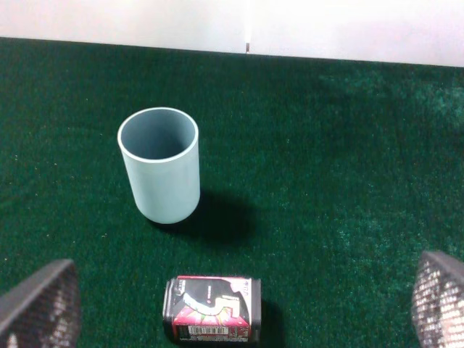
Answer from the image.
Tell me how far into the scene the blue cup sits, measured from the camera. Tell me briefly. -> Roughly 36.9 centimeters.
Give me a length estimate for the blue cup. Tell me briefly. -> I make the blue cup about 11.4 centimeters.
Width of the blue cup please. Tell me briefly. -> 6.6 centimeters, roughly.
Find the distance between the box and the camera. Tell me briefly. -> Looks like 34.8 centimeters.
